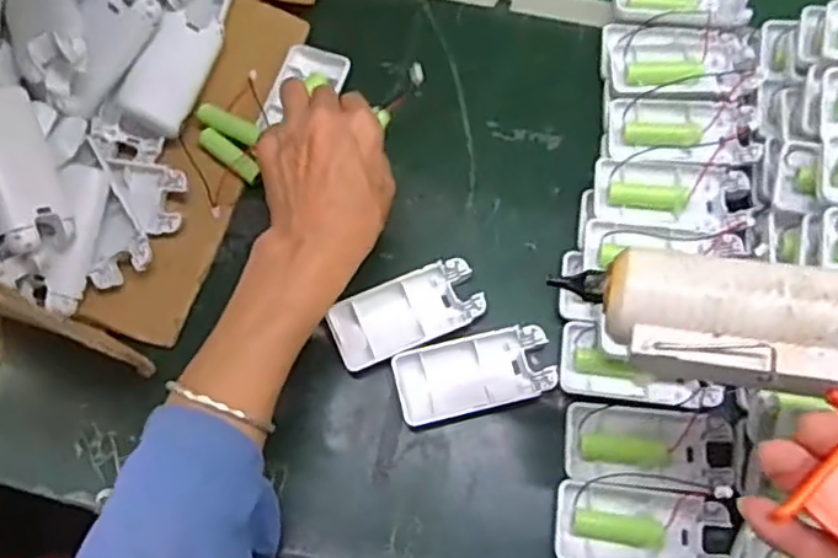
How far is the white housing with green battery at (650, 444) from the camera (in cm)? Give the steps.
Opposite edges: (564, 440), (735, 452)
True size: about 10.1 cm
Size in the image = sqrt((735 - 564)^2 + (452 - 440)^2) = 171 px
Focal length: about 720 px
Distance = focal length * true size / size in the image = 720 * 10.1 / 171 = 42.5 cm
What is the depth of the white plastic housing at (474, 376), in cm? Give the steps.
Opposite edges: (400, 407), (557, 367)
True size: about 9.9 cm
Size in the image = sqrt((557 - 400)^2 + (407 - 367)^2) = 162 px
Distance = focal length * true size / size in the image = 720 * 9.9 / 162 = 44.0 cm
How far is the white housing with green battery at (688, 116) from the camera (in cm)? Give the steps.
Opposite edges: (601, 115), (756, 127)
True size: about 10.3 cm
Size in the image = sqrt((756 - 601)^2 + (127 - 115)^2) = 155 px
Distance = focal length * true size / size in the image = 720 * 10.3 / 155 = 47.8 cm
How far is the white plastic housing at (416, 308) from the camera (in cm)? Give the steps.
Opposite edges: (339, 355), (484, 294)
True size: about 10.0 cm
Size in the image = sqrt((484 - 339)^2 + (355 - 294)^2) = 157 px
Distance = focal length * true size / size in the image = 720 * 10.0 / 157 = 45.9 cm
